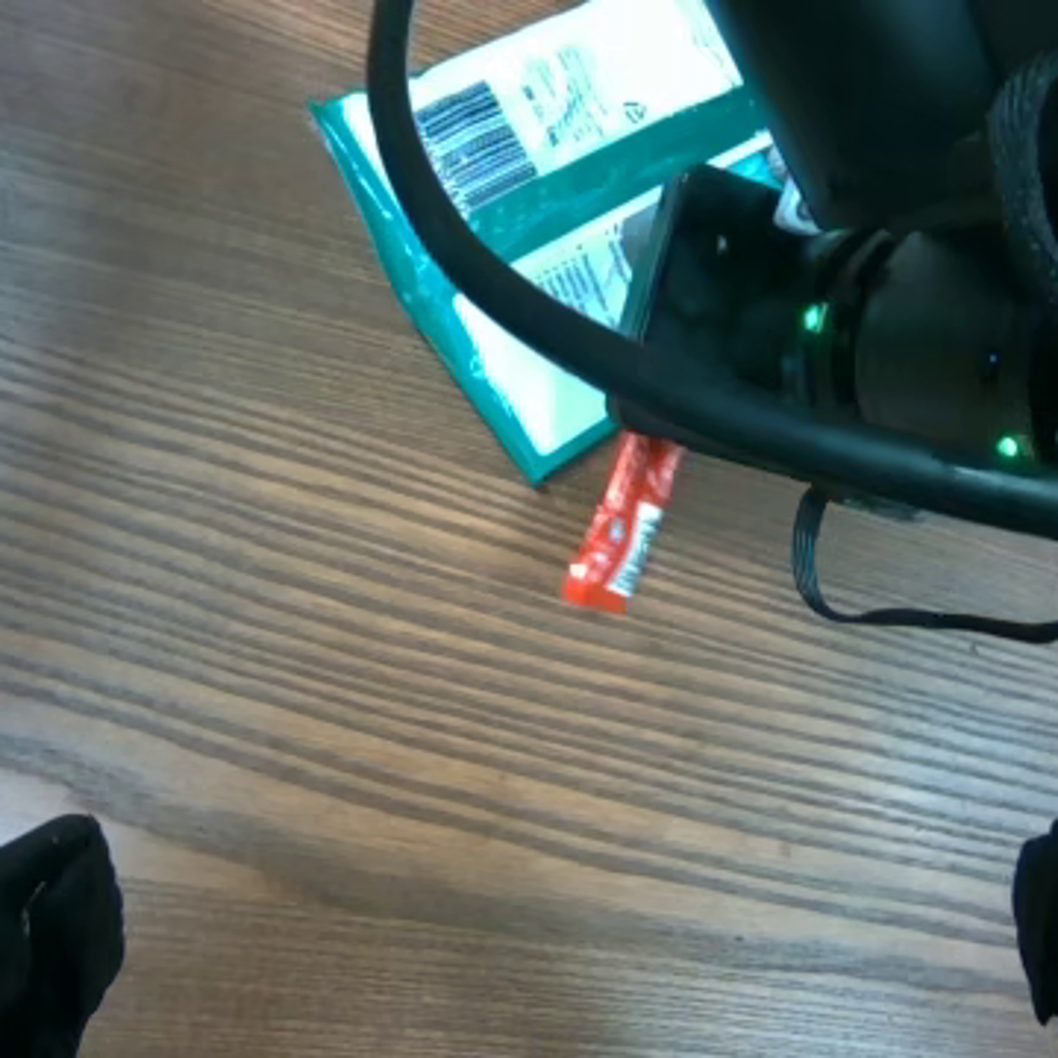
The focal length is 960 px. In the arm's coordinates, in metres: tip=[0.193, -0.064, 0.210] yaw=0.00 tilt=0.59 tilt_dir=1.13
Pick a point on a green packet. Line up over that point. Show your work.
Green packet: pixel (574, 113)
Where the gripper would land: (389, 680)
Error right in the picture ≈ 0.056 m
Error up in the picture ≈ 0.191 m
Picture right, in the arm's axes = (cos(yaw), sin(yaw)) = (cos(0.00), sin(0.00)) = (1.000, 0.000)
Picture up, in the arm's axes = (-sin(yaw), cos(yaw)) = (0.000, 1.000)
Move = error right · picture right + error up · picture up = 0.056 · (1.000, 0.000) + 0.191 · (0.000, 1.000) = (0.056, 0.191) m
Goal = tip + move = (0.193, -0.064) + (0.056, 0.191) = (0.249, 0.127) m
Distance to move = √(0.056² + 0.191²) = 0.199 m
Lined up already (within 0.02 m)? 0.199 ≥ 0.02, so no
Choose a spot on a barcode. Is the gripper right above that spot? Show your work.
Barcode: pixel (471, 142)
Where the gripper would land: (389, 680)
Error right in the picture ≈ 0.021 m
Error up in the picture ≈ 0.176 m
Picture right, in the arm's axes = (cos(yaw), sin(yaw)) = (cos(0.00), sin(0.00)) = (1.000, 0.000)
Picture up, in the arm's axes = (-sin(yaw), cos(yaw)) = (0.000, 1.000)
Move = error right · picture right + error up · picture up = 0.021 · (1.000, 0.000) + 0.176 · (0.000, 1.000) = (0.021, 0.176) m
Goal = tip + move = (0.193, -0.064) + (0.021, 0.176) = (0.214, 0.112) m
Distance to move = √(0.021² + 0.176²) = 0.177 m
Lined up (within 0.02 m)? 0.177 ≥ 0.02, so no
